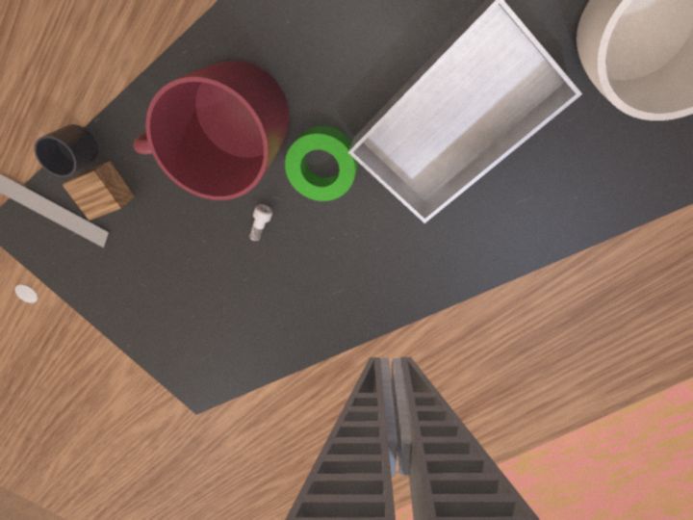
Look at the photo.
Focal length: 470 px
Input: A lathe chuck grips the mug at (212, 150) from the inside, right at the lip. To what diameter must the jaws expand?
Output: ~79 millimetres
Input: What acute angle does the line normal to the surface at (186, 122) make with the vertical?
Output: ~86 deg
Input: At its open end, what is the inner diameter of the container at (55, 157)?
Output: ~33 millimetres
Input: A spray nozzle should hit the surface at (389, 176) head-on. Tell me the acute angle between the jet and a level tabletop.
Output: ~0 deg
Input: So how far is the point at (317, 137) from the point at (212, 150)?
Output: ~90 millimetres
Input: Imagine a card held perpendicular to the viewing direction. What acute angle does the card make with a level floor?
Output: ~34 deg
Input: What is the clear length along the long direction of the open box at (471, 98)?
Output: ~132 millimetres
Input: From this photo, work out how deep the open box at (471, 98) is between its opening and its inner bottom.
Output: ~32 millimetres
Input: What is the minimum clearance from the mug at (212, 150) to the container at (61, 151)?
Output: ~70 millimetres
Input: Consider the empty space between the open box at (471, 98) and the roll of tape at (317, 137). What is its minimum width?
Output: ~4 millimetres
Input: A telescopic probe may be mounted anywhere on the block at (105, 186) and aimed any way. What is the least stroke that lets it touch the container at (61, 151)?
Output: ~5 millimetres
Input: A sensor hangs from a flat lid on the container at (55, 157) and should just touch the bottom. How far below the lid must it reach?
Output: ~26 millimetres
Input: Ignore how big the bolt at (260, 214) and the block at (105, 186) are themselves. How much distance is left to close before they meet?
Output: ~114 millimetres
